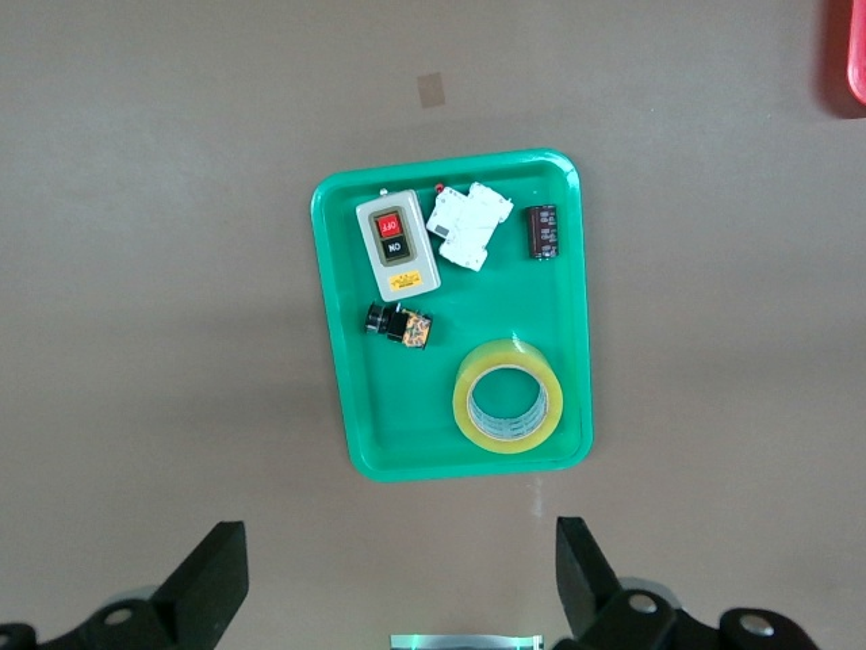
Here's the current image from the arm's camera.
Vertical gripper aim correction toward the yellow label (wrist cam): up
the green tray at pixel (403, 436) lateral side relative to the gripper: left
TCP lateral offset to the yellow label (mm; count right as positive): -23
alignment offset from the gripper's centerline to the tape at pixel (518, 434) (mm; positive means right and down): 95, 79
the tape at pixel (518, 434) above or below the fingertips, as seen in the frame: above
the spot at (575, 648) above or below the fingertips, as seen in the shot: below
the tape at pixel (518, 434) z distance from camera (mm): 548
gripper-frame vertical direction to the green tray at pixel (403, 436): down
